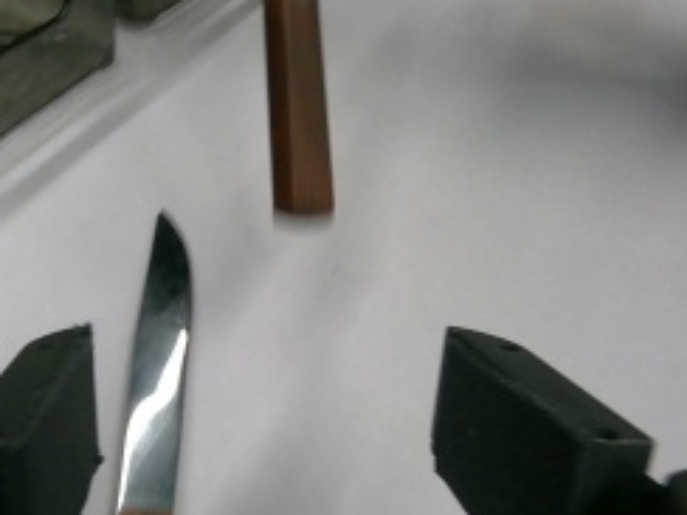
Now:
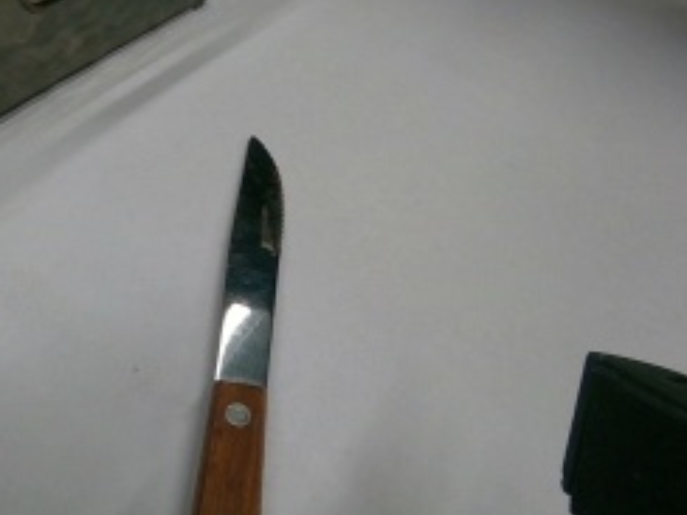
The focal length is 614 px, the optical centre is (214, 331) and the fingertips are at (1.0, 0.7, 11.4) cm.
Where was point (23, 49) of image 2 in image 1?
out of view
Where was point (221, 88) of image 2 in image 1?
[131, 156]
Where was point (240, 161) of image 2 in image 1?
[150, 239]
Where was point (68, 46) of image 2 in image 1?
out of view
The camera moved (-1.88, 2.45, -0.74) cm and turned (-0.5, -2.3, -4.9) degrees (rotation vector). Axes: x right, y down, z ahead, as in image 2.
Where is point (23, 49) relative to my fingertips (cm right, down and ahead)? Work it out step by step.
Match in image 1: out of view, so can't triangulate
Depth ~ 19.9 cm
Right of the camera ~ -6.2 cm
Down from the camera ~ -9.3 cm
From the fingertips = (right, down, depth) - fingertips = (-6.2, -9.3, 19.9) - (1.0, 0.7, 11.4) = (-7.2, -10.0, 8.5) cm
If I closed now, would that point be between the fingertips? no
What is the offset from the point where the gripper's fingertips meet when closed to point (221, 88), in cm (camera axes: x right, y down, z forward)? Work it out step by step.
Match in image 1: (131, 156)
Lens distortion: small
Without the rotation = (131, 156) rotated by (0.5, 2.3, 4.9) degrees = (171, 146)
Parallax in y = 146 - 88 = 58 px
Pixels from centre = 146 - 331 = -185 px
Depth = (focal length * move down - pixels from centre * move ahead) / parallax = (614 * 2.45 - (-185) * (-0.74)) / 58 = (1504.3 - 136.9) / 58 = 1367.4 / 58 = 23.6 cm
Right of the camera = (x - centre x) * depth / focal length = (221 - 214) * 23.6 / 614 = 0.3 cm
Down from the camera = (y - centre y) * depth / focal length = (88 - 331) * 23.6 / 614 = -9.3 cm
From the fingertips = (right, down, depth) - fingertips = (0.3, -9.3, 23.6) - (1.0, 0.7, 11.4) = (-0.7, -10.0, 12.2) cm
If I closed now, would that point be between the fingertips? no
